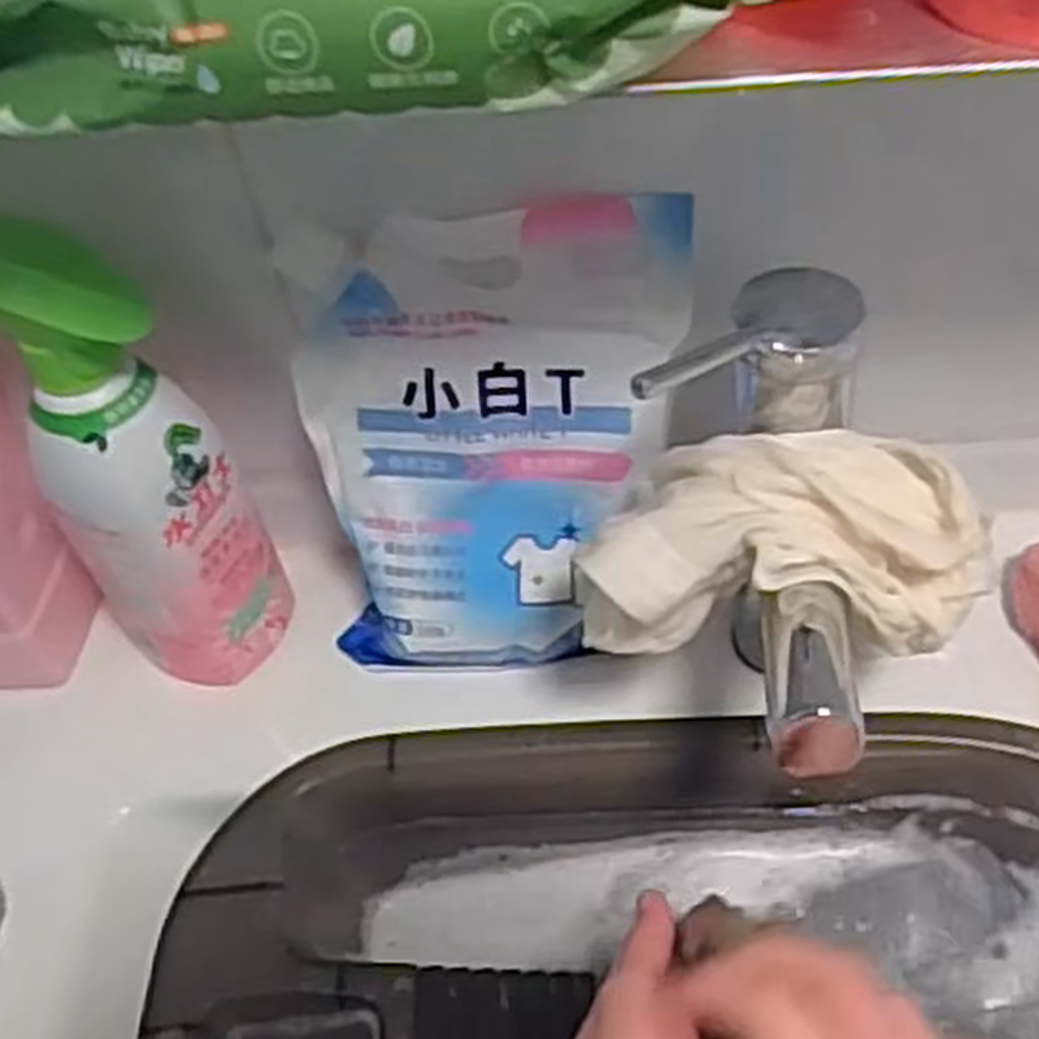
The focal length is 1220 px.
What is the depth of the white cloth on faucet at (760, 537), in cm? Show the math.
Endpoints: (575, 558), (991, 563)
True size: about 15.1 cm
Apparent size = sqrt((991 - 575)^2 + (563 - 558)^2) = 416 px
Depth = focal length * true size / apparent size = 1220 * 15.1 / 416 = 44.3 cm
